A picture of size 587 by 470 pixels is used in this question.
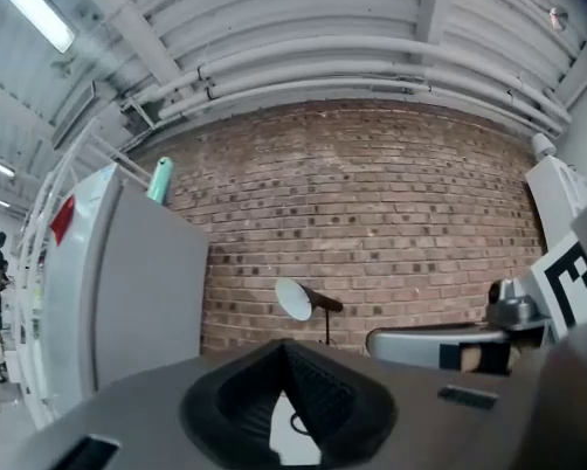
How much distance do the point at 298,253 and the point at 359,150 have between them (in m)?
0.69

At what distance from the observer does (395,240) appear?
2.499 ft

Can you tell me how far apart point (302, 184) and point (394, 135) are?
0.69 m

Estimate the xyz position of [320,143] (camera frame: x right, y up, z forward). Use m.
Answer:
(0.167, 0.548, 1.003)

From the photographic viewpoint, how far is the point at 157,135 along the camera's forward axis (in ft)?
4.40

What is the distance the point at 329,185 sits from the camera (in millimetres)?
897

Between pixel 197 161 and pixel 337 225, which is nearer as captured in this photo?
pixel 337 225

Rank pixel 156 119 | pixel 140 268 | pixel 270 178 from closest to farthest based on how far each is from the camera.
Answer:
1. pixel 140 268
2. pixel 270 178
3. pixel 156 119

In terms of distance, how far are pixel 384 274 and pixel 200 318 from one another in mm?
847

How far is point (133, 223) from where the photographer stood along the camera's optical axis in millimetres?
400

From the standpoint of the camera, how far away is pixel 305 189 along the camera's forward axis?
904 mm

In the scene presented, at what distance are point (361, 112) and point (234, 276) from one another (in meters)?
1.31

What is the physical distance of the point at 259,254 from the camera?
2.680ft

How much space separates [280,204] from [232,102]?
1094 millimetres

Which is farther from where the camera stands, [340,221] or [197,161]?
[197,161]

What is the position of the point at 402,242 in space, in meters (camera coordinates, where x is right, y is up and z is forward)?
(0.506, -0.026, 0.754)

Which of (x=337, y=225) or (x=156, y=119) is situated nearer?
(x=337, y=225)

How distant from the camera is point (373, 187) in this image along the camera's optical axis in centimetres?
86.4

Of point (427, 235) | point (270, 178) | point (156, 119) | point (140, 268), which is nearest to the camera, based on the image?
point (140, 268)

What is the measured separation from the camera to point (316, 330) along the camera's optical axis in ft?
2.20

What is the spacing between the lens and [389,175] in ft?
2.88

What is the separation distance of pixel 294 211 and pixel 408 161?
719 mm

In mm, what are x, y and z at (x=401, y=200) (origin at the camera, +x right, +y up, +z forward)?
(543, 181, 823)
